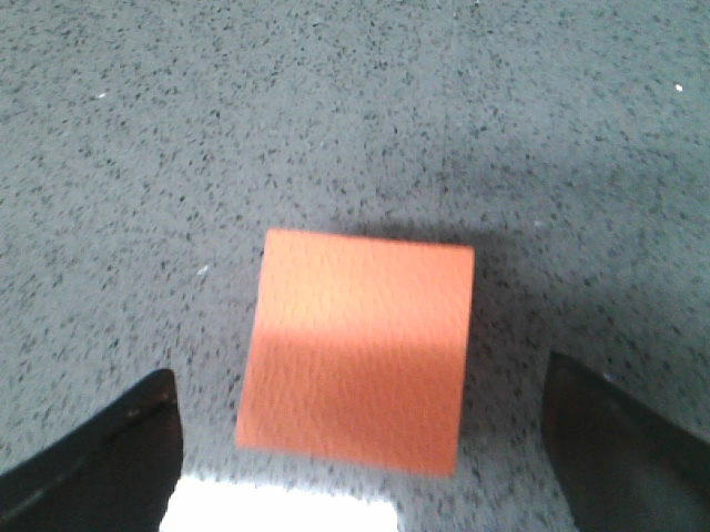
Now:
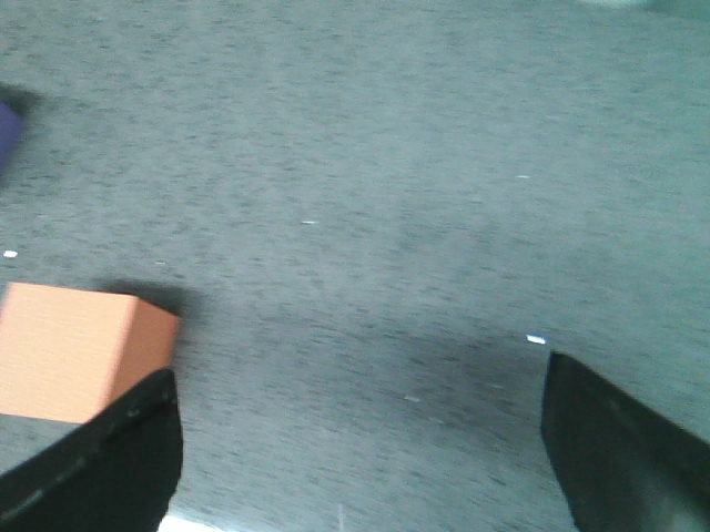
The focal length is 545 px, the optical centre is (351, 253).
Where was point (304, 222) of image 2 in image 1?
[98, 92]
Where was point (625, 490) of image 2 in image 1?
on the gripper
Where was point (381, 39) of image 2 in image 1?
out of view
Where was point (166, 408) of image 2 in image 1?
on the gripper
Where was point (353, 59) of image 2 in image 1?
out of view
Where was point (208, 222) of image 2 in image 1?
out of view
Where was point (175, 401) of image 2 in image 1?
on the gripper
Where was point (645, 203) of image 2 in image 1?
out of view
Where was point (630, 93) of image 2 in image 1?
out of view
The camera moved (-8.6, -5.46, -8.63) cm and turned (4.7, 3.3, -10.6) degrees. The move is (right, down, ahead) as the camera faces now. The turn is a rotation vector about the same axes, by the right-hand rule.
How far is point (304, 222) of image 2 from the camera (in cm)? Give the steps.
In image 1: (98, 92)
Lens distortion: small
Corrected for the turn = (98, 92) rotated by (-4.7, -3.3, 10.6) degrees = (96, 89)
Parallax in x = 96 - 304 = -208 px
Pixels from centre = 96 - 351 = -255 px
Depth = (focal length * move right - pixels from centre * move ahead) / parallax = (545 * (-8.6) - (-255) * (-8.63)) / (-208) = (-4687 - 2200.65) / (-208) = -6887.65 / (-208) = 33.1 cm
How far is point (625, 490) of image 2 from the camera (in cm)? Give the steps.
In image 1: it moves with the camera, so can't triangulate
Depth ~ 8.4 cm
